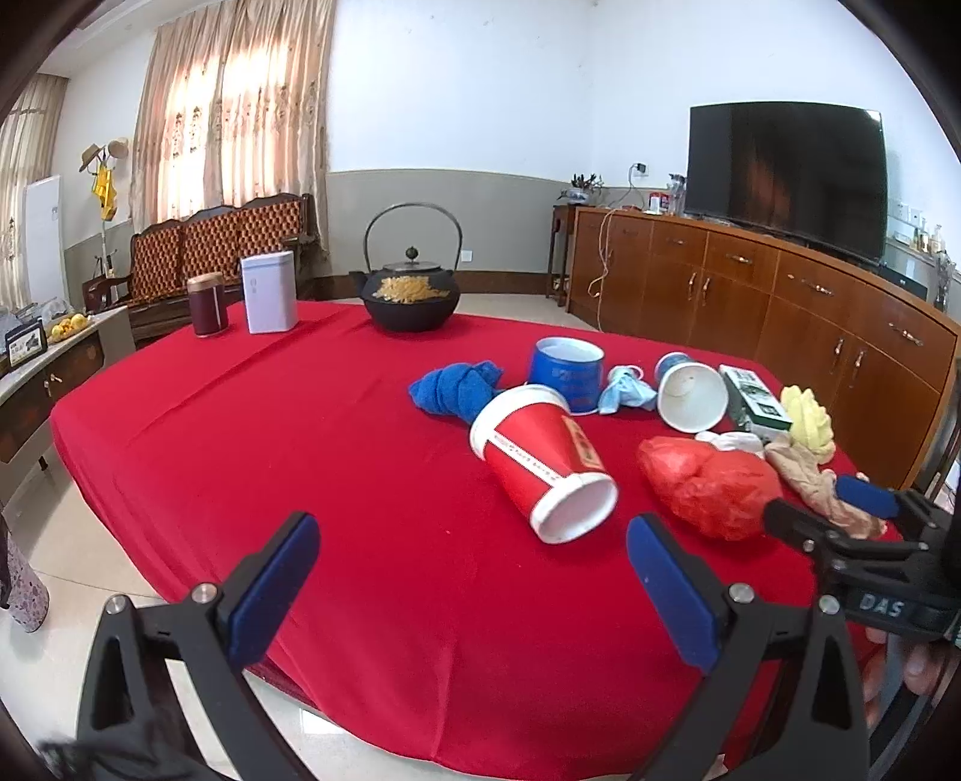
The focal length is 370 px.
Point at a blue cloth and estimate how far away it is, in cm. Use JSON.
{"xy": [457, 385], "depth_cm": 30.0}
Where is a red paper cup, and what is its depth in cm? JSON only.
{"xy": [541, 463], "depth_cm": 19.7}
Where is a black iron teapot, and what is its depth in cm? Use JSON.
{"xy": [412, 295], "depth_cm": 47.9}
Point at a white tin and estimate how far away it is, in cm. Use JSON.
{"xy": [269, 292], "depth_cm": 49.4}
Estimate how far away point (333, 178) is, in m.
2.097
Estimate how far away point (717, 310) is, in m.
1.222
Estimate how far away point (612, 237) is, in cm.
180.9
